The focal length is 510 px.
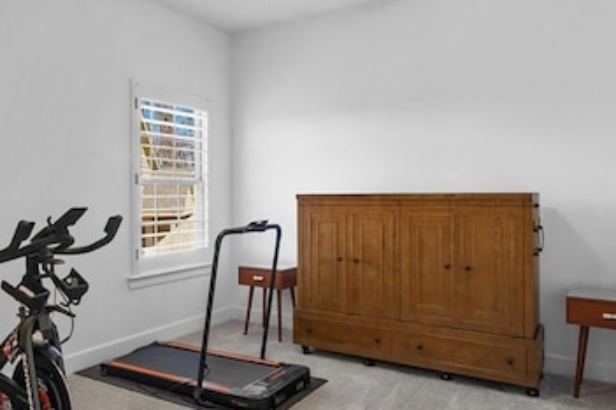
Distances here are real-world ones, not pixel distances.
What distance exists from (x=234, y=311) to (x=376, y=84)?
277cm

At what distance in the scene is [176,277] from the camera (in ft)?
15.4

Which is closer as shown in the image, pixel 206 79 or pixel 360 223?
pixel 360 223

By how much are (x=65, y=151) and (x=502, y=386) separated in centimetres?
358

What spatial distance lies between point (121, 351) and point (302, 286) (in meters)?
1.60

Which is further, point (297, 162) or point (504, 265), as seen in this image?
point (297, 162)

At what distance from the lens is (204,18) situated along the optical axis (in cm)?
495

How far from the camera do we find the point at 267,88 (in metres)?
5.26

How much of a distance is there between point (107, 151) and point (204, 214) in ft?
4.33

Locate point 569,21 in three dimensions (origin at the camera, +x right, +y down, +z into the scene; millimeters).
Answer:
(1926, -1361, 3850)

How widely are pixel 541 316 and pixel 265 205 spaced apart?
2.70 metres

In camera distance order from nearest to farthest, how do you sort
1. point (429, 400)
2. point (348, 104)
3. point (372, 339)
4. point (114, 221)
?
point (114, 221)
point (429, 400)
point (372, 339)
point (348, 104)

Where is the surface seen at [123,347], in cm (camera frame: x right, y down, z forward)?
(-155, 119, 415)

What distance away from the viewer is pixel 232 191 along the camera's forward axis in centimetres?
548

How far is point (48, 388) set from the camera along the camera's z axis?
237 centimetres

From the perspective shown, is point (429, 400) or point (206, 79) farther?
point (206, 79)

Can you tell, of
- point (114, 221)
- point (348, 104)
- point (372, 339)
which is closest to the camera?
point (114, 221)

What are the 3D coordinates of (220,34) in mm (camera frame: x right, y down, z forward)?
(-942, -1814, 5296)

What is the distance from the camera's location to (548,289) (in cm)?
393

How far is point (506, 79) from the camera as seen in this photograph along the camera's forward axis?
4.10 metres

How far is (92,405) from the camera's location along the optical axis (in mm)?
3192

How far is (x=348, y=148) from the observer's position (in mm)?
4820

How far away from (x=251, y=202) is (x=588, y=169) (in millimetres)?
3071
